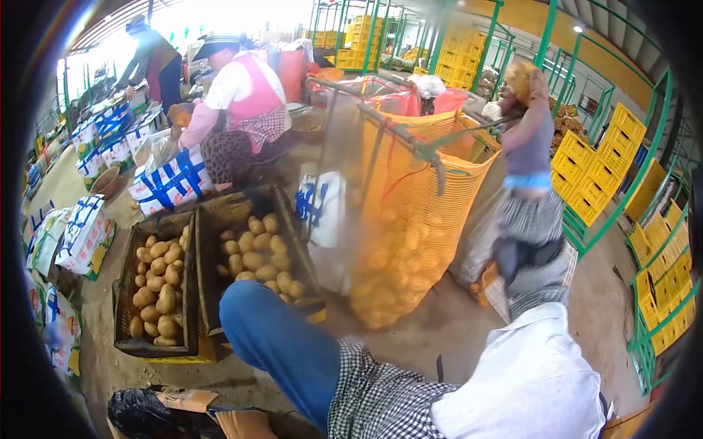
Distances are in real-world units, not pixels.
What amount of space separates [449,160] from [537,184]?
23.2cm

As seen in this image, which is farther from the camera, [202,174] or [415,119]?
[202,174]

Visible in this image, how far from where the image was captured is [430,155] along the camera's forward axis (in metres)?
0.315

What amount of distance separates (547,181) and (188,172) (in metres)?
1.258

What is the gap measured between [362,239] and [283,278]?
0.410 metres

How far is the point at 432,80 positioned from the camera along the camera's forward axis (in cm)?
74.0

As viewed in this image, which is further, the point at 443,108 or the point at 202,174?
the point at 202,174

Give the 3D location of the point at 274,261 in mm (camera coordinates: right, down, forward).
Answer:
(-382, 177, 889)

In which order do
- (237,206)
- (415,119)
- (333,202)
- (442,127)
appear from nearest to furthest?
(415,119)
(442,127)
(333,202)
(237,206)

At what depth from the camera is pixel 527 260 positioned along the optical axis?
9.49 inches

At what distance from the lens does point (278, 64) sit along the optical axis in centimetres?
225.2

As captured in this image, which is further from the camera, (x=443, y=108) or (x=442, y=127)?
(x=443, y=108)

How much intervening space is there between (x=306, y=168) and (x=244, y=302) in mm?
1246

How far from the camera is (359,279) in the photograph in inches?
27.48

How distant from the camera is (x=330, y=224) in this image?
81.2 cm

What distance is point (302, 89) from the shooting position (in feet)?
7.662

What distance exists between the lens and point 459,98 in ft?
2.964

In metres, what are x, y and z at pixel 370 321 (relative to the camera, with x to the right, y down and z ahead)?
(0.020, 0.371, 0.763)

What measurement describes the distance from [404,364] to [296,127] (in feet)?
6.387

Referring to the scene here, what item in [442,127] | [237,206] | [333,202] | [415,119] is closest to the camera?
[415,119]

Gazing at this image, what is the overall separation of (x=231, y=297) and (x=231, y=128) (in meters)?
1.017

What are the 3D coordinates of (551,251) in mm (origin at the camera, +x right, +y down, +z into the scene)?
(245, 42, 218)

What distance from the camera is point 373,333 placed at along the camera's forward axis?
0.780 metres
